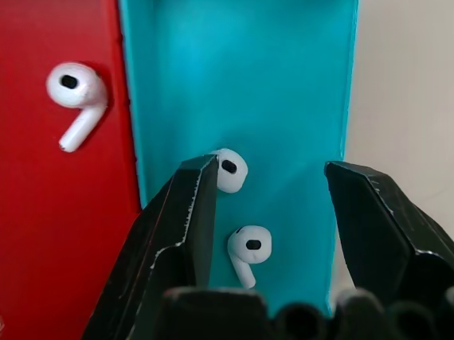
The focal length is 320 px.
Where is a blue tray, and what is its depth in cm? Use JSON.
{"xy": [240, 53], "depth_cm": 10.9}
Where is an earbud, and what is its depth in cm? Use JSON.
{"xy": [75, 86], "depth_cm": 10.1}
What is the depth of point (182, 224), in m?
0.064
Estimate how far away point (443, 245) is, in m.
0.062
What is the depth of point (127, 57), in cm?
9.0
